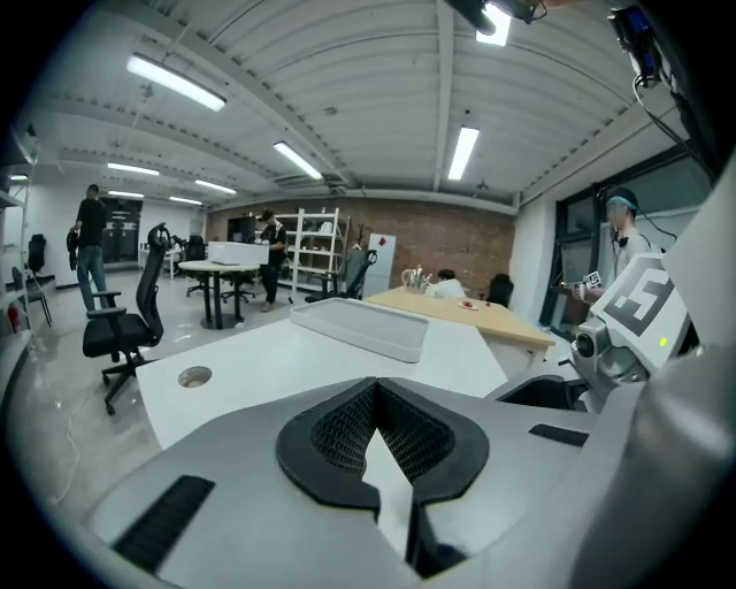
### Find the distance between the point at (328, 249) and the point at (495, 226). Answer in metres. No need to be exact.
3.9 m

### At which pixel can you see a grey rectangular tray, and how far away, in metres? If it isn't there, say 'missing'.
(362, 328), 0.5 m

